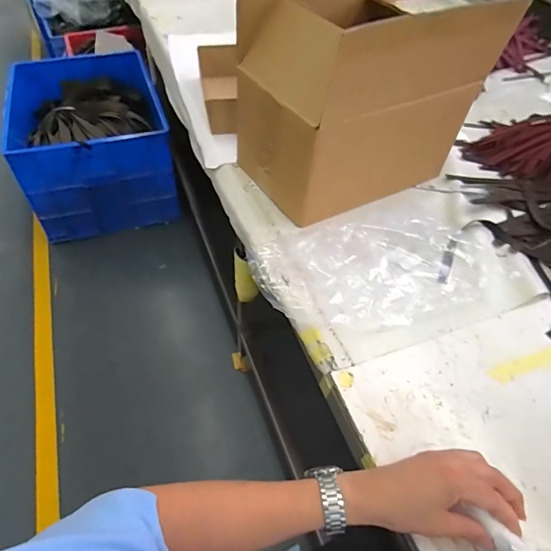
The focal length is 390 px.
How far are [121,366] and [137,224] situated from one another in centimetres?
72.1

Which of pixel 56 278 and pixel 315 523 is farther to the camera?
pixel 56 278

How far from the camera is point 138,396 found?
4.293 ft

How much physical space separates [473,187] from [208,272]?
1091mm

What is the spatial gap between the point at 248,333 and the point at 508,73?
1106mm

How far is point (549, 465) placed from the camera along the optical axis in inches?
19.22

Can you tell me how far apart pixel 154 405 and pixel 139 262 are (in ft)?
2.218

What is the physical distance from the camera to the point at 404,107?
26.53 inches

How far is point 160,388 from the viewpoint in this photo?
1332 mm

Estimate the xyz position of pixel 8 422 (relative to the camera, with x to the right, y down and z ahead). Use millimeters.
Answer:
(-1142, 630, 1521)

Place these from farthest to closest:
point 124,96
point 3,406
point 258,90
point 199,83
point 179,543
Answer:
point 124,96 → point 3,406 → point 199,83 → point 258,90 → point 179,543

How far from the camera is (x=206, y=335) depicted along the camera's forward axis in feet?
4.821

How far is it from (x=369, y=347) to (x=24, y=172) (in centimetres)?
149.7

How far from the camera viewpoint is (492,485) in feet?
1.317

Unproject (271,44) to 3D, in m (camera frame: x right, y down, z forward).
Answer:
(-0.010, -0.359, 0.644)

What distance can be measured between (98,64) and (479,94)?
181.5 centimetres

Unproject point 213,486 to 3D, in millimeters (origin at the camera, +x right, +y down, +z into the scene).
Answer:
(-68, 231, 400)

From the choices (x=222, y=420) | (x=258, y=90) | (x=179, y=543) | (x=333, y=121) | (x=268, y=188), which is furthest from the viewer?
(x=222, y=420)

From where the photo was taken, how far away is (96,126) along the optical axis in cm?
177.3

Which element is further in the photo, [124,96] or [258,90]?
[124,96]

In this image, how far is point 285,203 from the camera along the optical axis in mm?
740

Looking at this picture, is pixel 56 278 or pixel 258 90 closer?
pixel 258 90

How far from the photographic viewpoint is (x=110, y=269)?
1657mm
